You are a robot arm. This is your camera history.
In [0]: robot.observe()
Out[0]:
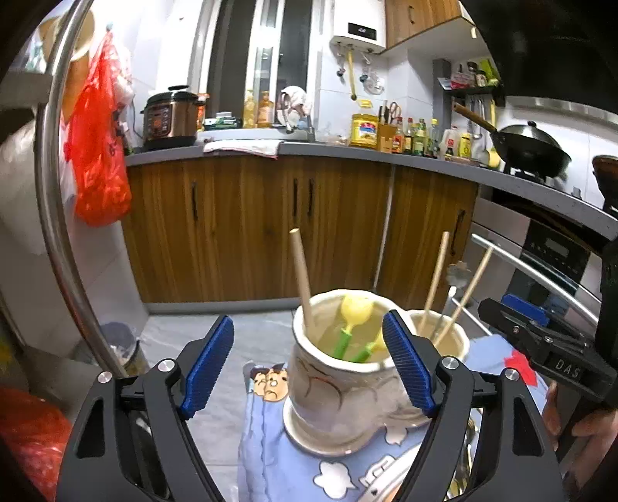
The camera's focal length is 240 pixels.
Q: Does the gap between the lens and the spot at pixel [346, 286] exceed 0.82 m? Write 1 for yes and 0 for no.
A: 1
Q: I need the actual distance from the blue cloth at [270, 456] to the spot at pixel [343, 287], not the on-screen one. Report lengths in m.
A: It's about 1.049 m.
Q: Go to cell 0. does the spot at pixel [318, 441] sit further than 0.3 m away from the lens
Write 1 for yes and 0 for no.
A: 0
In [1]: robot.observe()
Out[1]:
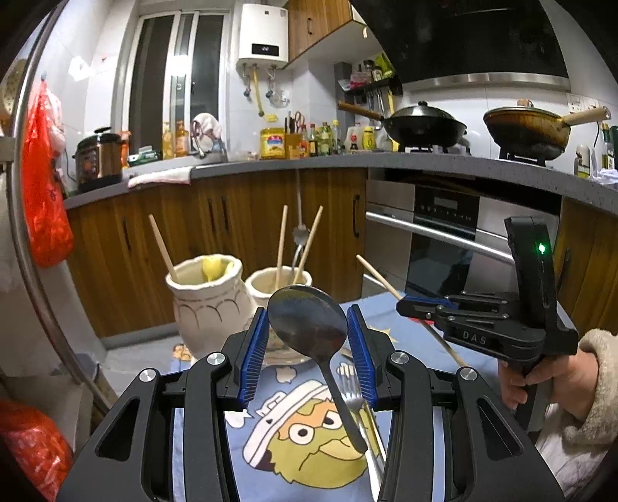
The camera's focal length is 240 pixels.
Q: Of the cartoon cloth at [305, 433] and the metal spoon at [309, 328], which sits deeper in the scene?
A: I'd go with the cartoon cloth.
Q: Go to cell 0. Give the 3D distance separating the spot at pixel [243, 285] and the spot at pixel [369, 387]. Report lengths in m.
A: My estimate is 0.992 m.
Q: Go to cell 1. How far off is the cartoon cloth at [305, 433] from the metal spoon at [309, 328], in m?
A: Somewhere around 0.175 m.
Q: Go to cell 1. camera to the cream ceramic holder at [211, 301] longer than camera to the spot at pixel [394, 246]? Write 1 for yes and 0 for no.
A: 0
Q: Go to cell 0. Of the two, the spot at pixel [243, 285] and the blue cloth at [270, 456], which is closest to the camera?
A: Should be the blue cloth at [270, 456].
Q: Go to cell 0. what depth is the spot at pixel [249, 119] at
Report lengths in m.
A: I'd say 1.249 m.
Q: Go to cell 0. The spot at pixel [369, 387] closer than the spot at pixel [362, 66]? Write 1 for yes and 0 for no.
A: 1
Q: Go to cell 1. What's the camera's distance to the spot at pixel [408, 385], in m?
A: Estimated at 0.063 m.
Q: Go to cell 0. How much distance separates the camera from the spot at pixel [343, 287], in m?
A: It's about 1.197 m away.
